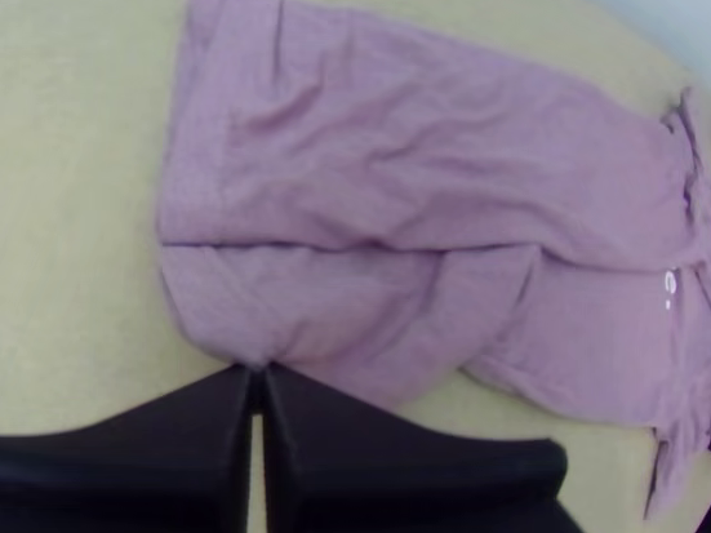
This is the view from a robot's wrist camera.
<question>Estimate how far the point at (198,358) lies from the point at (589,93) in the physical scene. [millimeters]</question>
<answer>350</answer>
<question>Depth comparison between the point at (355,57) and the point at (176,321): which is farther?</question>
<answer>point at (355,57)</answer>
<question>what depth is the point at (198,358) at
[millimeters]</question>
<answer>180</answer>
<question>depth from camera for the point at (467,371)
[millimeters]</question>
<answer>225</answer>
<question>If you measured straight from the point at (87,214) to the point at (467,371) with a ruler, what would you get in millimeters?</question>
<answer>204</answer>
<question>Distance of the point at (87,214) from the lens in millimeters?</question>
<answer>175</answer>
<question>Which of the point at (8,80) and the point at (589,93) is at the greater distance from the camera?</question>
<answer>point at (589,93)</answer>
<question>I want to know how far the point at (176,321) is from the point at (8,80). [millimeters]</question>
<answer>166</answer>
